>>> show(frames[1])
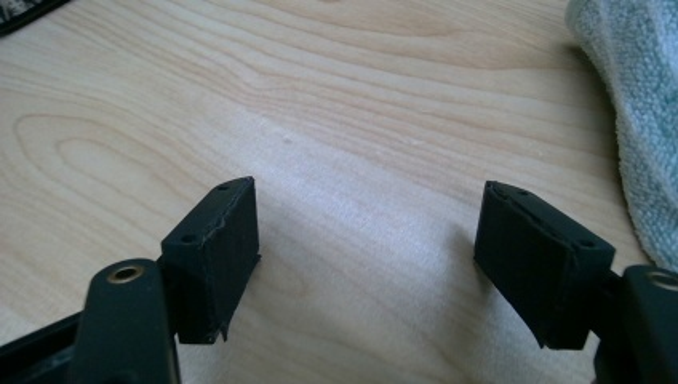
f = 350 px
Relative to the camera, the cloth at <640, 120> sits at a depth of 10.1 centimetres.
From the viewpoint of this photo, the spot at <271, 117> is 12.8 centimetres away.
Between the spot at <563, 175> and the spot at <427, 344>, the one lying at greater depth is the spot at <563, 175>.
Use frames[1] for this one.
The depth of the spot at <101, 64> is 14.1 centimetres.
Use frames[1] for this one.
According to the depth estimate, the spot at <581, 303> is 6.4 centimetres from the camera.
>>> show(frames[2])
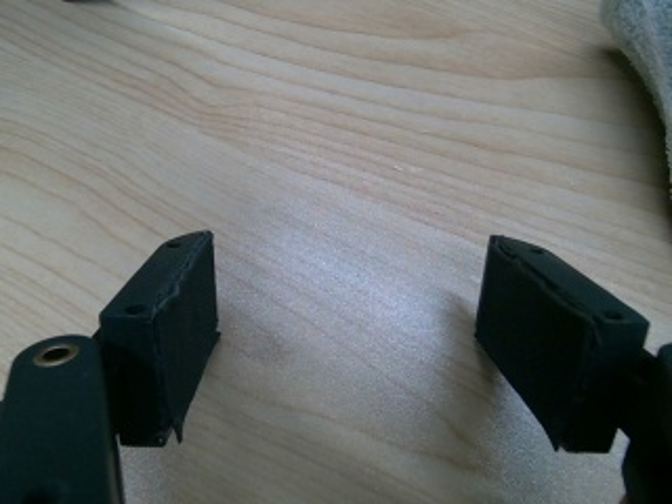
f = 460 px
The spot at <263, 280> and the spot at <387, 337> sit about 3.2 centimetres from each other.
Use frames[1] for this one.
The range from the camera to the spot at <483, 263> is 9.9 centimetres.
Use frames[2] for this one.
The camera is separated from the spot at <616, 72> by 15.4 centimetres.
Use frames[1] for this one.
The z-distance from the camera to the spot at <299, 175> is 11.7 centimetres.
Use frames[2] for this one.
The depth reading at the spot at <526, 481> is 9.2 centimetres.
